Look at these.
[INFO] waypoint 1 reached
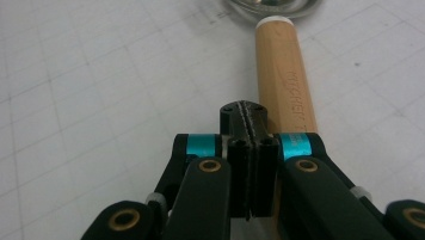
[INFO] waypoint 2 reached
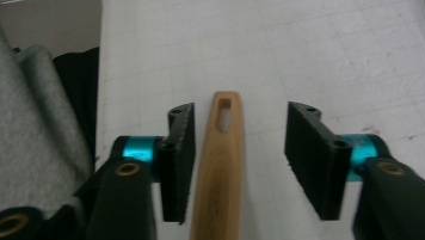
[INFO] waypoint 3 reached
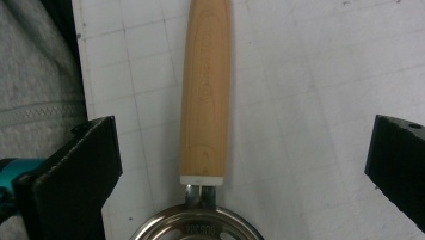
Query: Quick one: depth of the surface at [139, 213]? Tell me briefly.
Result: About 13.4 centimetres.
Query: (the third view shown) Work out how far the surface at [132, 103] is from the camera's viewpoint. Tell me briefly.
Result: Depth: 14.2 centimetres.
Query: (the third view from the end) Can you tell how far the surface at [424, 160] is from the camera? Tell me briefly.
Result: Around 10.2 centimetres.
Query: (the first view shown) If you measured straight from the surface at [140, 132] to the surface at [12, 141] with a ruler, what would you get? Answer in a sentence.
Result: I'd say 6.8 centimetres.
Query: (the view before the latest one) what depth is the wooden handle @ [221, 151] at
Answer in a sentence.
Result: It's about 13.8 centimetres away.
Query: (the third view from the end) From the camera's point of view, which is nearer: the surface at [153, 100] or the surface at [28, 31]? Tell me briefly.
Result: The surface at [153, 100], it seems.
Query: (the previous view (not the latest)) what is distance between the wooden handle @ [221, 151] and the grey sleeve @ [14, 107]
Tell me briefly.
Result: Straight line: 17.7 centimetres.
